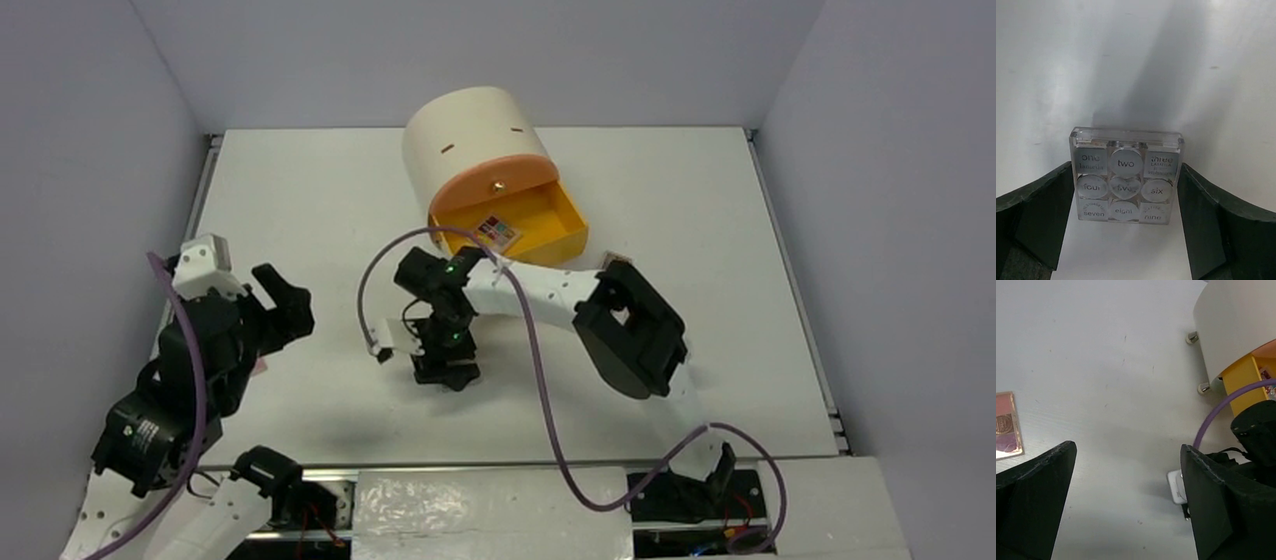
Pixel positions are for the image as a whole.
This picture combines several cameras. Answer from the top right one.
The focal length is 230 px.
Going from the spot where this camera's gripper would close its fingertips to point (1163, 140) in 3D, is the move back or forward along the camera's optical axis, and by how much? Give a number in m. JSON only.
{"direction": "back", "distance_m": 0.018}

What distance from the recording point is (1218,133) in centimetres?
13.5

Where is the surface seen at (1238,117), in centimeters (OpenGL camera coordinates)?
(5.8, 1.3, -12.9)

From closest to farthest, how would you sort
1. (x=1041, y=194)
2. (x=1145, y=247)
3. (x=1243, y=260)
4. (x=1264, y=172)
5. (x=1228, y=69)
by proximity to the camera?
(x=1243, y=260) → (x=1041, y=194) → (x=1228, y=69) → (x=1264, y=172) → (x=1145, y=247)

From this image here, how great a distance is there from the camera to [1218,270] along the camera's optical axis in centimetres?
7.6

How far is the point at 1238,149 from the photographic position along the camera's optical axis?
0.14m

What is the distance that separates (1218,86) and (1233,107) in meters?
0.01

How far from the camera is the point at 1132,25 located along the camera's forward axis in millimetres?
115

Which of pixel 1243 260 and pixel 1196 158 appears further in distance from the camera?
pixel 1196 158

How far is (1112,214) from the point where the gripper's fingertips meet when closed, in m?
0.03

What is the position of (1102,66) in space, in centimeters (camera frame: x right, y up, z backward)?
(-1.9, 4.1, -12.7)

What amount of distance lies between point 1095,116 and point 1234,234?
0.10m

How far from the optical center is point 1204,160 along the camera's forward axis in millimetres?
145

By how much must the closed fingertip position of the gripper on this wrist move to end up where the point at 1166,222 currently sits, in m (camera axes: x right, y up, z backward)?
(0.027, -0.037, -0.003)

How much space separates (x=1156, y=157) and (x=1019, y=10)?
10.7 centimetres

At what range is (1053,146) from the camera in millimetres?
157

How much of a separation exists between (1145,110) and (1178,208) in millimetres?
78

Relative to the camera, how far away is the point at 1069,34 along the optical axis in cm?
12.1

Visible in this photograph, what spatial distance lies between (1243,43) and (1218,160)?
68mm

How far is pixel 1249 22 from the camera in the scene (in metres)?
0.11

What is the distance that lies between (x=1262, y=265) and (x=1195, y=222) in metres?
0.05

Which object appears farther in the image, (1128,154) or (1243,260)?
(1128,154)

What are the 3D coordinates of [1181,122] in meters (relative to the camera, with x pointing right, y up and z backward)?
(0.027, 0.010, -0.136)

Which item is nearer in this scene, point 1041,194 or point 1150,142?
point 1041,194

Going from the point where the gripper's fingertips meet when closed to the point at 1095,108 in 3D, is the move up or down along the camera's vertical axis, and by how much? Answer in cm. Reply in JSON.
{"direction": "up", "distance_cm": 3.7}

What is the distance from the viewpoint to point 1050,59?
129mm

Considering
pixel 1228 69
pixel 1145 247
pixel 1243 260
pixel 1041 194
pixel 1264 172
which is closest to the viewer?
pixel 1243 260
